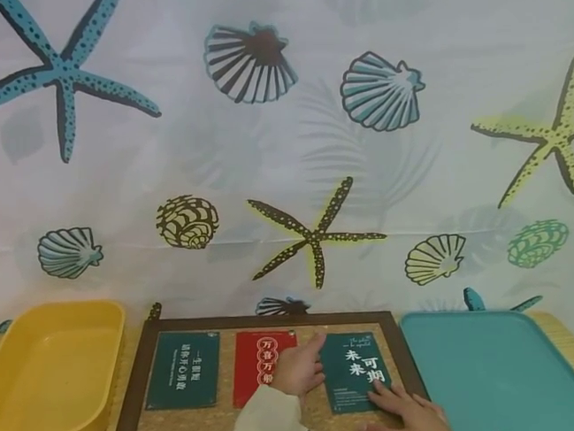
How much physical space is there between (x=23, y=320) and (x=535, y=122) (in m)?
0.743

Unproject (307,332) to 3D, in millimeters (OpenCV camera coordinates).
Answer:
(32, 202, 687)

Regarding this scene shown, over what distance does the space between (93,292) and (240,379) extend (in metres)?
0.266

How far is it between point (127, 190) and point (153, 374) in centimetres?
28.5

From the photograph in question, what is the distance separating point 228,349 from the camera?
0.649 m

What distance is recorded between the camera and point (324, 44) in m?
0.470

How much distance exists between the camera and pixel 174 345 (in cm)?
65.3

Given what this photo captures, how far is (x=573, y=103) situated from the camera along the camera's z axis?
537 millimetres

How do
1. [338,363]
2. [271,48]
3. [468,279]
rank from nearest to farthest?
1. [271,48]
2. [338,363]
3. [468,279]

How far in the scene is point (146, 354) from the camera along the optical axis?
2.083 feet

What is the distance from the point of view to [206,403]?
0.569m

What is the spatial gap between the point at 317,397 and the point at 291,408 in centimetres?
14.3

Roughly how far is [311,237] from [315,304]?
0.149 metres

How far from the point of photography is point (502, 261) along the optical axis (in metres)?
0.689

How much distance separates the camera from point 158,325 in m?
0.687

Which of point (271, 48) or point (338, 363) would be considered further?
point (338, 363)

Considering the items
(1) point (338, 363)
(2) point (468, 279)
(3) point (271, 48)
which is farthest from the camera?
(2) point (468, 279)

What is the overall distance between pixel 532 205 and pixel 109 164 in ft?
1.842

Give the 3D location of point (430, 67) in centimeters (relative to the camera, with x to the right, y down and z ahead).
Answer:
(15.7, -17.9, 50.1)

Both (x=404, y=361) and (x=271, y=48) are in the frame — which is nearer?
(x=271, y=48)

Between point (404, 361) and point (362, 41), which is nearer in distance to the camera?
point (362, 41)

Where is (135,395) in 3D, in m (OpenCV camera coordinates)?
(-0.201, 0.265, 0.573)

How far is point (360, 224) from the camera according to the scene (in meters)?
0.623
